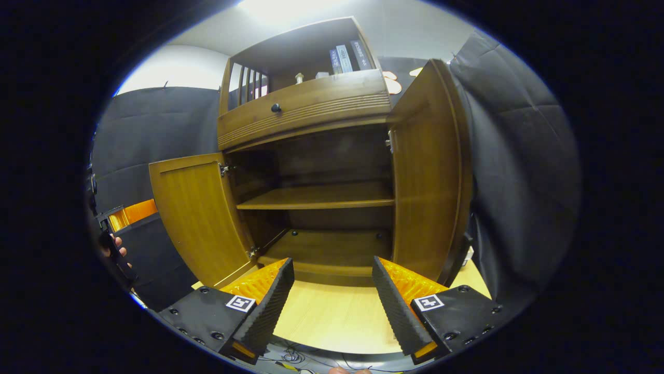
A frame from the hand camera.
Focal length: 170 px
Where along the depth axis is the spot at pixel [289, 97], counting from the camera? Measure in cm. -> About 32.3 cm.
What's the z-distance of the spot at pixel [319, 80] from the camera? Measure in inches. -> About 11.8 in.
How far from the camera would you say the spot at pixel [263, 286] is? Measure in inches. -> About 3.3 in.
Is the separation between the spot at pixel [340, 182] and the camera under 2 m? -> Yep.
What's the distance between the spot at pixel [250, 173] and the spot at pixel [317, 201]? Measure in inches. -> About 11.7 in.
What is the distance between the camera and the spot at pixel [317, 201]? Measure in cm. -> About 41.3 cm.
